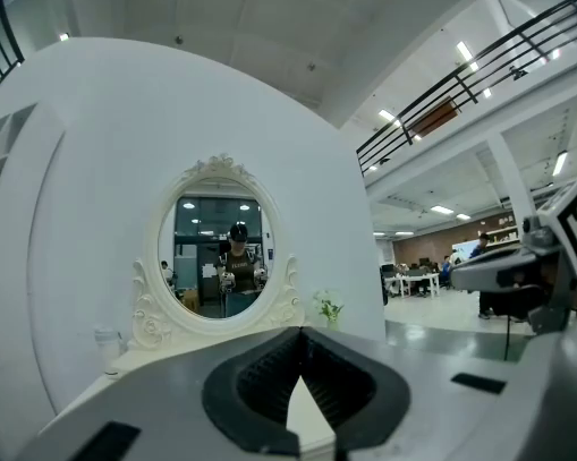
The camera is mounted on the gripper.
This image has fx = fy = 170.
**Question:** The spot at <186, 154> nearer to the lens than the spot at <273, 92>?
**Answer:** yes

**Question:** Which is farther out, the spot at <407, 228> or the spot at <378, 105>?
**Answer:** the spot at <407, 228>

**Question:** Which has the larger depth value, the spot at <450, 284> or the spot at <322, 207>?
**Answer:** the spot at <450, 284>

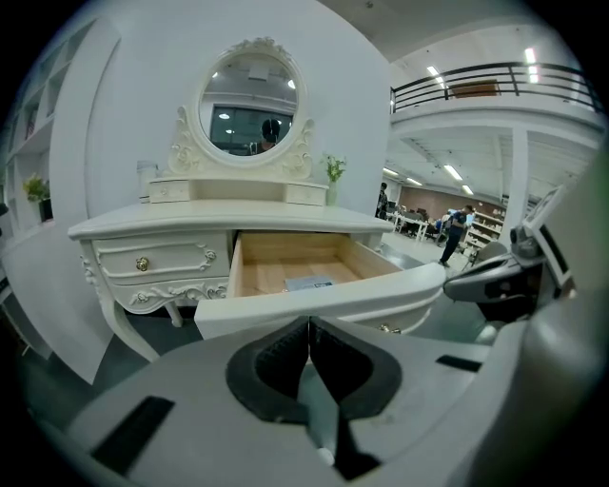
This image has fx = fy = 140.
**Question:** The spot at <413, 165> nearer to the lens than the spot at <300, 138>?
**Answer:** no

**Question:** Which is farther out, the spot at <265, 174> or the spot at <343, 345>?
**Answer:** the spot at <265, 174>

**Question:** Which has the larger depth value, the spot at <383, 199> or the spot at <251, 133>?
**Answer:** the spot at <383, 199>

